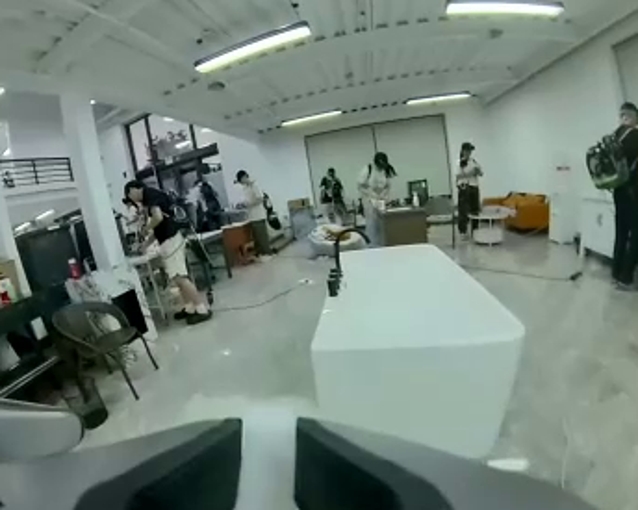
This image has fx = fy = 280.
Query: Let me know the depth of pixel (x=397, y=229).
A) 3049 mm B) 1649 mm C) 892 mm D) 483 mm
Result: A
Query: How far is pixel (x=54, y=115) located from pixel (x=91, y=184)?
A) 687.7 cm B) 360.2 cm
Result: A
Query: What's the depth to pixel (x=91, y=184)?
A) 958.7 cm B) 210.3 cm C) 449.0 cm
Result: B
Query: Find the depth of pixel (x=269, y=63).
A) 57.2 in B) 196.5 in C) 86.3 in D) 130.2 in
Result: D
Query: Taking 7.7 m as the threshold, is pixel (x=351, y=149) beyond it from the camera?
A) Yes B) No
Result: B
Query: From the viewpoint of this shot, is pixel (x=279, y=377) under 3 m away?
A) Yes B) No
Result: A
